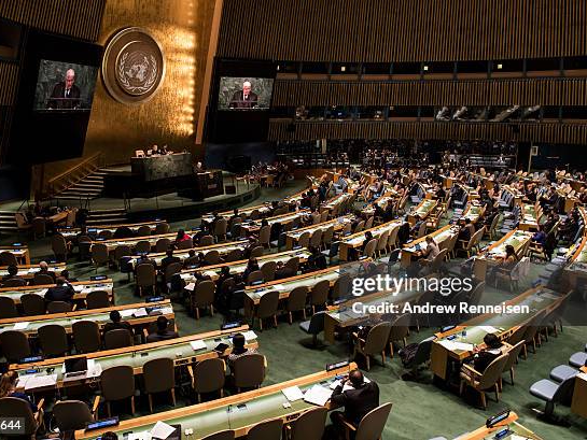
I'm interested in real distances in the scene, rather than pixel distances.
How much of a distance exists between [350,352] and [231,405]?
3.64 metres

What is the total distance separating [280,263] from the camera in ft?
39.8

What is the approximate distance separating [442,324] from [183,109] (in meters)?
20.3

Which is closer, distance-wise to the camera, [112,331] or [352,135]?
[112,331]

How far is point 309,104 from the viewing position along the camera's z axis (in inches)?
1216

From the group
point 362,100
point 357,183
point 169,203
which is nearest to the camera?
point 169,203

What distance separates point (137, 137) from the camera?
24650mm

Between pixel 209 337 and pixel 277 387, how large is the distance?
6.27 feet

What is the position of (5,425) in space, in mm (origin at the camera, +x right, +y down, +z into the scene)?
(-3522, 2519, 6147)

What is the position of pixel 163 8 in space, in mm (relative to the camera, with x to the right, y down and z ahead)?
(-6262, -10191, 24311)

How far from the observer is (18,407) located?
6020 mm

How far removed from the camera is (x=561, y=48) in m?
26.7

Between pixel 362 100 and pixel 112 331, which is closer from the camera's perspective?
pixel 112 331

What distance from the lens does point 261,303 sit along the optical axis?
9.88m

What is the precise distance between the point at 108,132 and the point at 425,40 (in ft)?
60.4

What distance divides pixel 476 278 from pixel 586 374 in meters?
5.39

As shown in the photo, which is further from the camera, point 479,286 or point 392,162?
point 392,162

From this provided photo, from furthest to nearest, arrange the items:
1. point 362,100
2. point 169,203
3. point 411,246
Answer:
point 362,100 → point 169,203 → point 411,246

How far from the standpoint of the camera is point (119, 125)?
23.7 metres

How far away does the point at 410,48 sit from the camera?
97.4 ft

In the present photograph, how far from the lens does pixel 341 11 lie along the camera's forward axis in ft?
97.7

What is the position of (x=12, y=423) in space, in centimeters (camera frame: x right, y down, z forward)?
(-342, 248, 611)

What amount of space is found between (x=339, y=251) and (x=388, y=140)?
73.6 feet
